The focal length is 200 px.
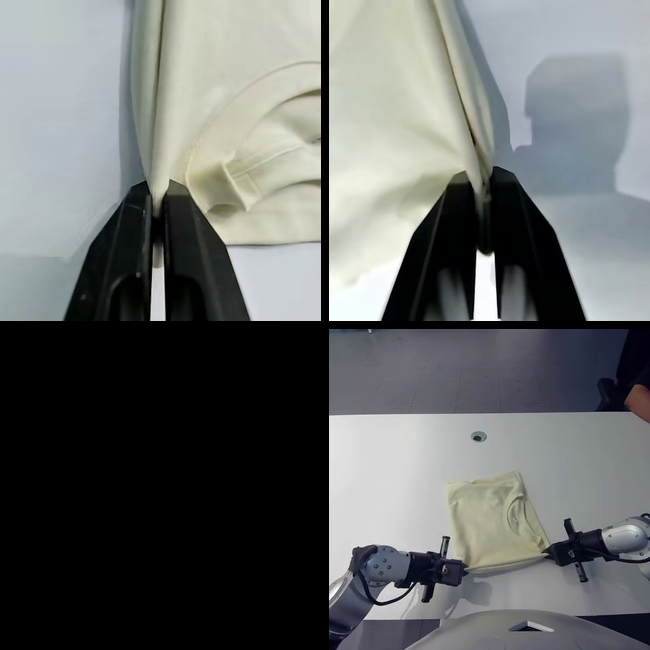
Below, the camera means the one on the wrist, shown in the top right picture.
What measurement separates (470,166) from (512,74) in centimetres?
5.7

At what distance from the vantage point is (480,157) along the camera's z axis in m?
0.083

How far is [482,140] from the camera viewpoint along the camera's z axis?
0.086m

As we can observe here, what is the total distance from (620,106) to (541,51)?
4.7 centimetres

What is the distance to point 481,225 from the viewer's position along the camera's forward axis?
74mm

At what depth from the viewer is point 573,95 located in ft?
0.335

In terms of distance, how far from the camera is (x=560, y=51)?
0.101 m

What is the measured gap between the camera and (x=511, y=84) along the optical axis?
105mm

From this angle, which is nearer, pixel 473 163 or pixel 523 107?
pixel 473 163

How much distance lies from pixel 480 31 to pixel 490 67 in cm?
1.7

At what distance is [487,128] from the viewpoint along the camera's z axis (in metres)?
0.090

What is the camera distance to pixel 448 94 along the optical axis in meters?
0.090

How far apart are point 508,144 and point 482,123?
24 mm

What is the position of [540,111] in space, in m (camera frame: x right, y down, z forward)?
(0.027, -0.026, 0.105)

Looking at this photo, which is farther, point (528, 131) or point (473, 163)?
point (528, 131)

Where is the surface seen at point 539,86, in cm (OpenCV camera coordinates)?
(2.6, -3.8, 10.4)

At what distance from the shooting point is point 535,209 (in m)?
0.066

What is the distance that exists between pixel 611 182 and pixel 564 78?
0.057m

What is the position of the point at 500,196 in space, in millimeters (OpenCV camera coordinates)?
(4, 12, 69)
